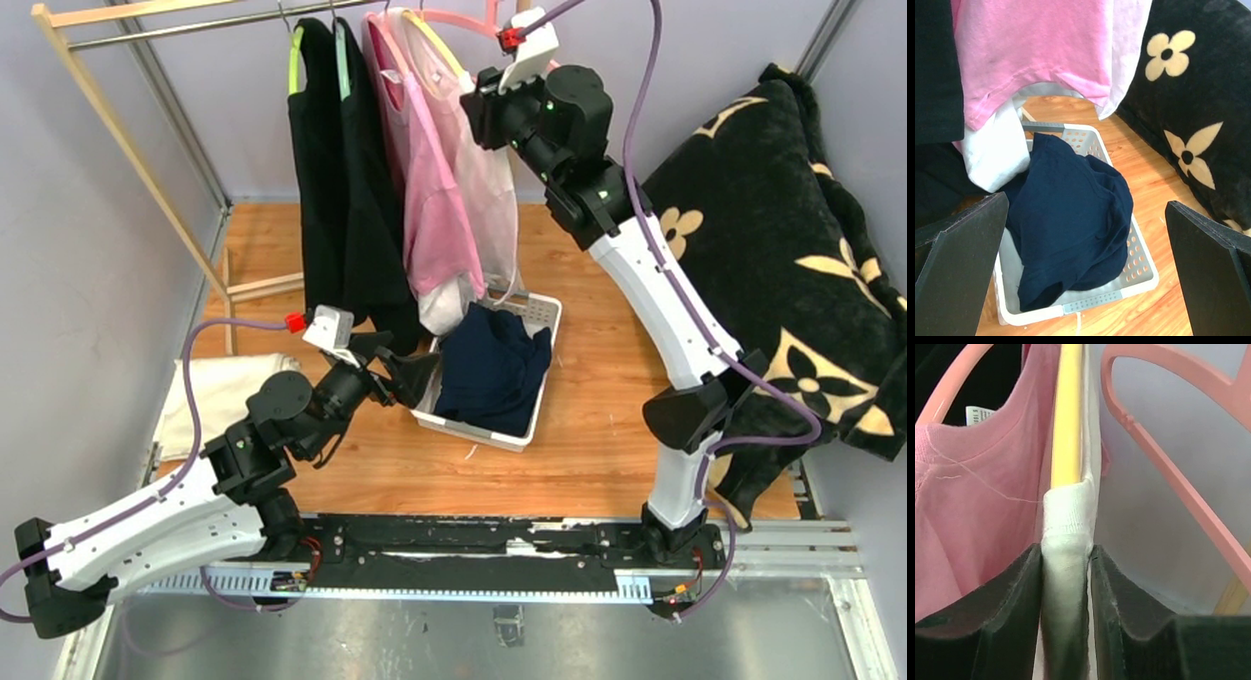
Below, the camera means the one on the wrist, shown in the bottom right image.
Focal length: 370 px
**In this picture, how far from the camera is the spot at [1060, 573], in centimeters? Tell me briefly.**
Relative to the camera, the spot at [1060, 573] sits at a depth of 12.6 cm.

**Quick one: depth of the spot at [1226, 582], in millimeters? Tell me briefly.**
The range from the camera to the spot at [1226, 582] is 584 mm.

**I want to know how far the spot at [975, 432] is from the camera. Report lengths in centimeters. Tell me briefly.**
The spot at [975, 432] is at a depth of 19.6 cm.

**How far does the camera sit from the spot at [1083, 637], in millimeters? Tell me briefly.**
Measured from the camera, the spot at [1083, 637] is 124 mm away.

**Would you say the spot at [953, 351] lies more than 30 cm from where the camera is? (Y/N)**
N.

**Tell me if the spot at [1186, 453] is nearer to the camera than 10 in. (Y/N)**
N.

